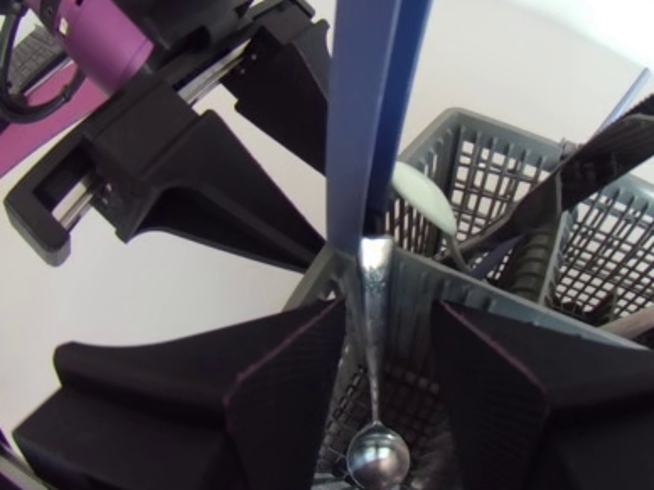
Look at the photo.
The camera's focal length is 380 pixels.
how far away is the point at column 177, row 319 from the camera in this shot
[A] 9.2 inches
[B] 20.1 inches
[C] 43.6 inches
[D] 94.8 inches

[A] 9.2 inches

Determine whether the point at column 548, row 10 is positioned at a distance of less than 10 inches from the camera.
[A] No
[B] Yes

[A] No

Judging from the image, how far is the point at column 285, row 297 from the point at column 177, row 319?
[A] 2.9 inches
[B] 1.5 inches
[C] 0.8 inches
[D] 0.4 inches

[A] 2.9 inches

